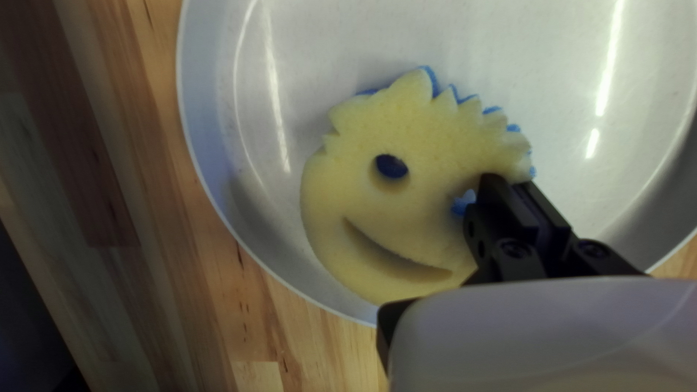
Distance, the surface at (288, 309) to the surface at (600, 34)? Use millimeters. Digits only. 222
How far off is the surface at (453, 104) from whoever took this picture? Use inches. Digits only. 5.6
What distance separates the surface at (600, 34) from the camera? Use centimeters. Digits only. 16.9
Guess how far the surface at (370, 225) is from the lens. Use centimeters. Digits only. 16.8
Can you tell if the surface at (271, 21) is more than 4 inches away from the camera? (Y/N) Y
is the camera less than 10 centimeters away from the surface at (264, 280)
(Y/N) N
